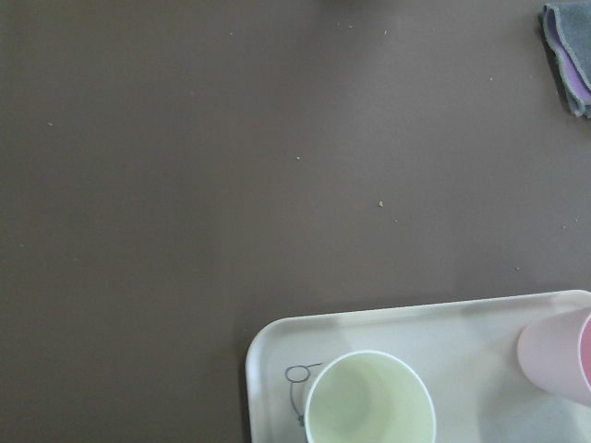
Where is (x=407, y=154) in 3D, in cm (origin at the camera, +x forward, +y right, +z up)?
(38.0, 9.9, 6.1)

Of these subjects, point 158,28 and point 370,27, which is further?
point 370,27

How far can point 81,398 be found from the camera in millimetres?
304

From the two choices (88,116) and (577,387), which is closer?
(577,387)

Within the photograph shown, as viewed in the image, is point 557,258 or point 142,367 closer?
point 142,367

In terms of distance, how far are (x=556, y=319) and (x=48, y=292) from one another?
1.244ft

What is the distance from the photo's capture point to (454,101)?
39.8 cm

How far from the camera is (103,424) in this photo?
0.302 m

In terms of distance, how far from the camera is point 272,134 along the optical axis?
36.9 cm

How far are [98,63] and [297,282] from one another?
0.827 feet

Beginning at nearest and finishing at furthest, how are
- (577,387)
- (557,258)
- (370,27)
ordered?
(577,387)
(557,258)
(370,27)

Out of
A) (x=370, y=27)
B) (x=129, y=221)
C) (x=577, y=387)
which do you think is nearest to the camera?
(x=577, y=387)

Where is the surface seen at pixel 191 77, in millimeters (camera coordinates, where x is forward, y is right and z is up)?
(373, -91, 128)

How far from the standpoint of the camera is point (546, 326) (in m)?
0.326

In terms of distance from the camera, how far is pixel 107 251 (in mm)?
330

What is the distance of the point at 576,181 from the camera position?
0.393 m

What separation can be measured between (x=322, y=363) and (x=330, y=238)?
9.8cm

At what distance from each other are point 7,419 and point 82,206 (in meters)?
0.159

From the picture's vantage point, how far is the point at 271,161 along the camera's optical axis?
363mm

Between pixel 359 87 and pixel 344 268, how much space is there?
166 mm

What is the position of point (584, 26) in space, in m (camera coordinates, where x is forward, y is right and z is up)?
(0.421, 0.285, 0.196)

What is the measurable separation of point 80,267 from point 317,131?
22.0 cm

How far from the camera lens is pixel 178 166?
1.158 ft
